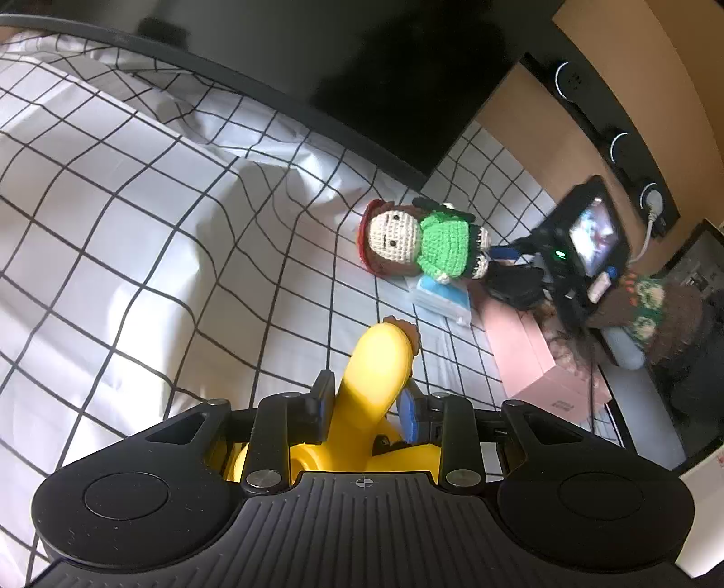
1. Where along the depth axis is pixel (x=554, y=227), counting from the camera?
254 millimetres
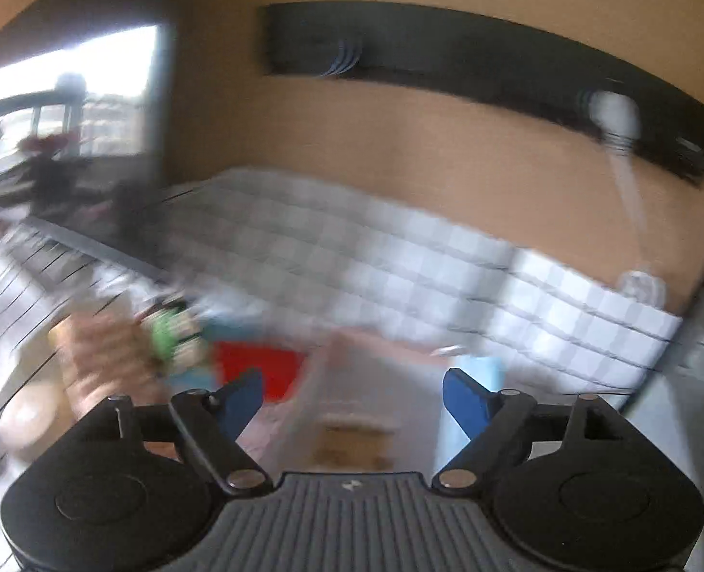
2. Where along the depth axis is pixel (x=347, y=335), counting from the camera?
362 millimetres
